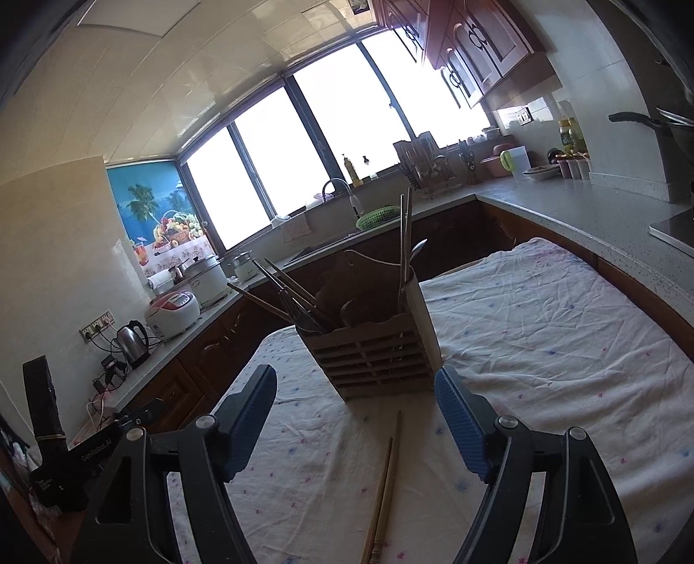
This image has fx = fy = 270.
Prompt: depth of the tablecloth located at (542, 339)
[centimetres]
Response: 26.9

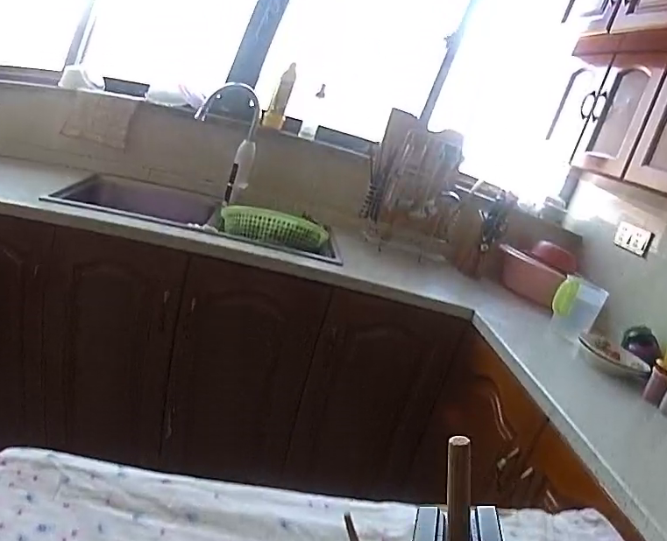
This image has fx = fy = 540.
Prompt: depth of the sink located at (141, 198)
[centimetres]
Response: 163.2

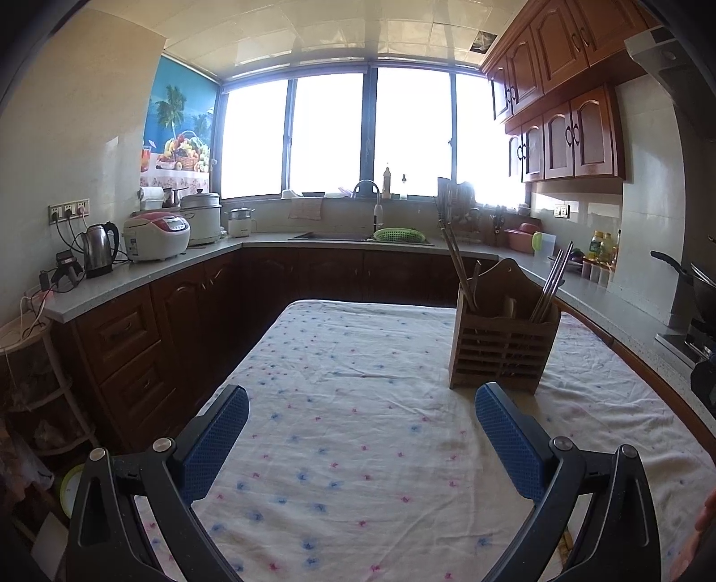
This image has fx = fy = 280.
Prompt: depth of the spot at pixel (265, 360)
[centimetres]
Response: 45.2

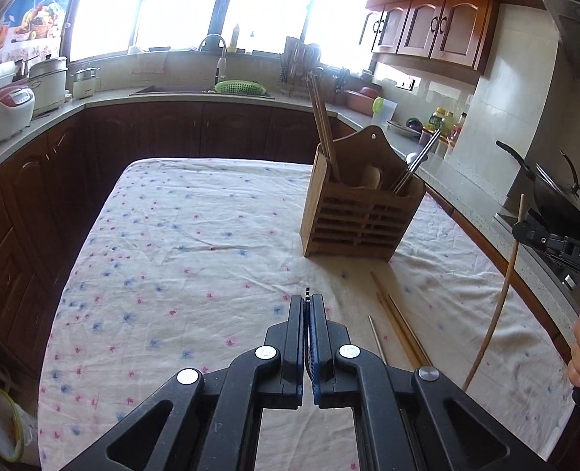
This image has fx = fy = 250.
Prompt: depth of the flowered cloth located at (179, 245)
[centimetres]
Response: 35.0

